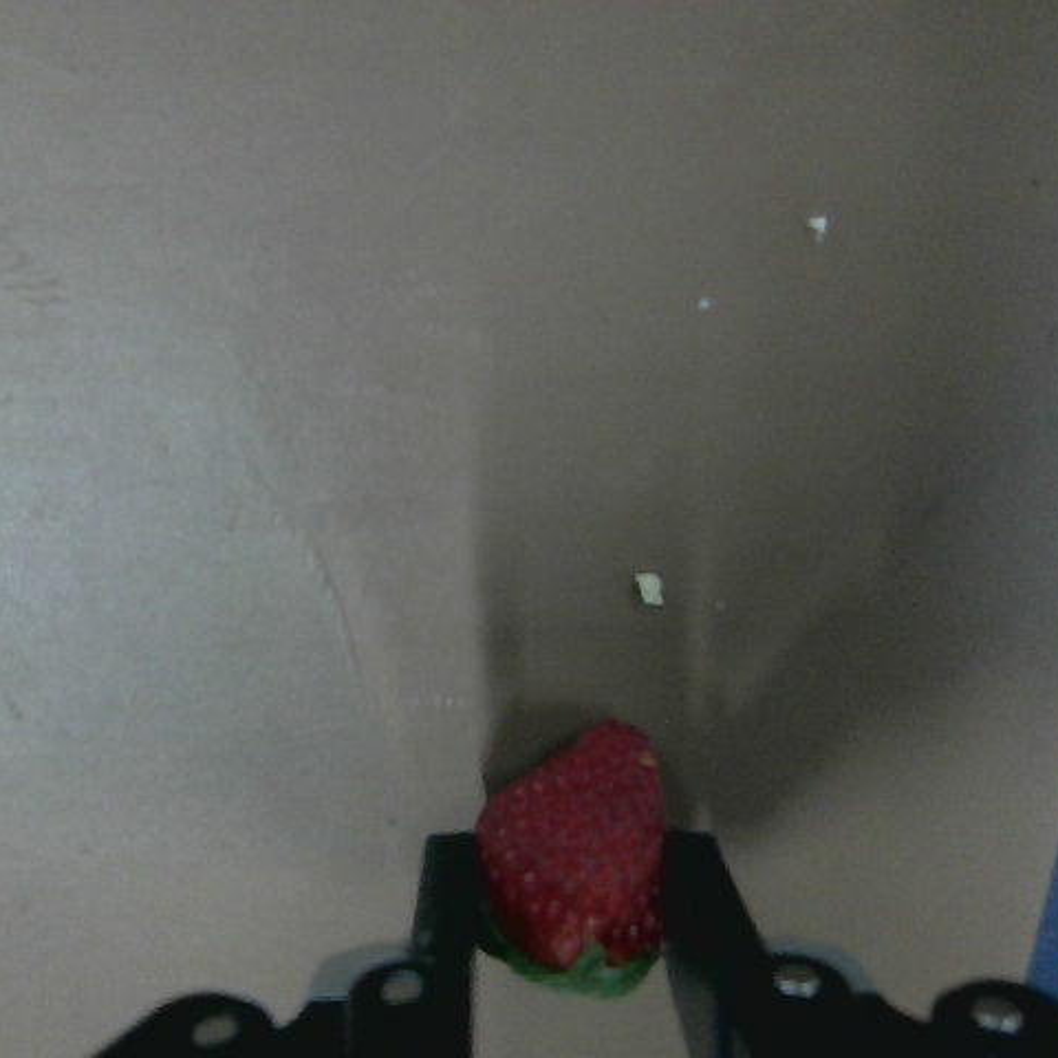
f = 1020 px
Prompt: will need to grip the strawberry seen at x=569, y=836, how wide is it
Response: roughly 0.026 metres

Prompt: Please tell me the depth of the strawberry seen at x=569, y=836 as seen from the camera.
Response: roughly 0.142 metres

